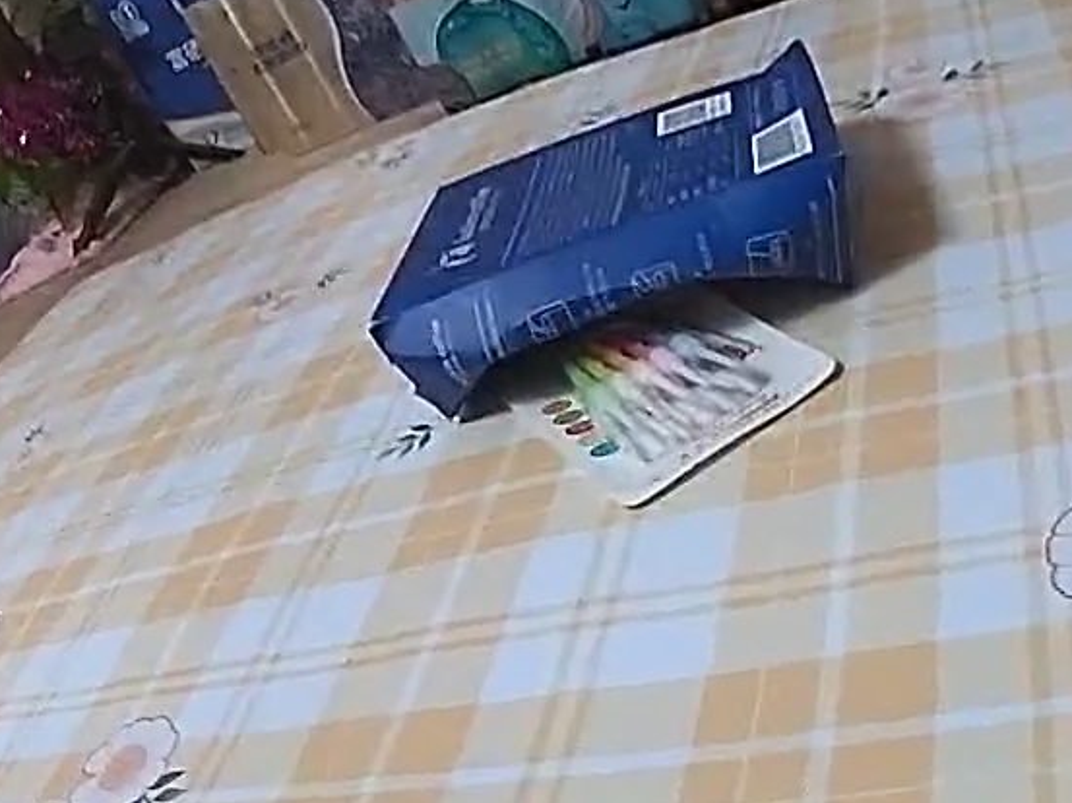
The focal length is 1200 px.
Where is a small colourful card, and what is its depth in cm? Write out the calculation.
Location: (642, 400)
Edge pixels: (561, 448), (758, 321)
Size in pixels = √((758 - 561)² + (448 - 321)²) = 234 px
True size ≈ 6.8 cm
Distance from the camera = focal length · true size / size in pixels = 1200 · 6.8 / 234 = 34.9 cm
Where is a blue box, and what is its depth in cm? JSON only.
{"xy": [567, 233], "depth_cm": 34.9}
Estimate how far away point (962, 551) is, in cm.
24.6
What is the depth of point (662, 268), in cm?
32.7
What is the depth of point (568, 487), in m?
0.321
